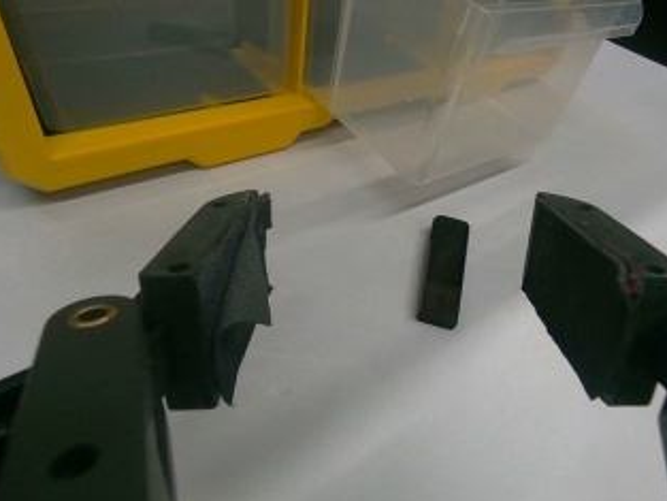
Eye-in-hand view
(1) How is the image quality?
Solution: The image is rather dim, soft and a little grainy.
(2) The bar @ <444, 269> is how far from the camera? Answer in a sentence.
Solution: The camera sees the bar @ <444, 269> at a depth of 7.9 inches.
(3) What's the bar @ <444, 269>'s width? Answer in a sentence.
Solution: Width-wise, the bar @ <444, 269> comes in at 0.7 inches.
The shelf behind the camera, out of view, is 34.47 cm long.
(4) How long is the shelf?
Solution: The shelf is 34.47 cm long.
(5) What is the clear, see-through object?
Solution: It is a transparent plastic bin or drawer.
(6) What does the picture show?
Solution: Two dark gripper fingers are open around a small black rectangular object on a white surface, with a yellow-framed case and a clear plastic bin behind.
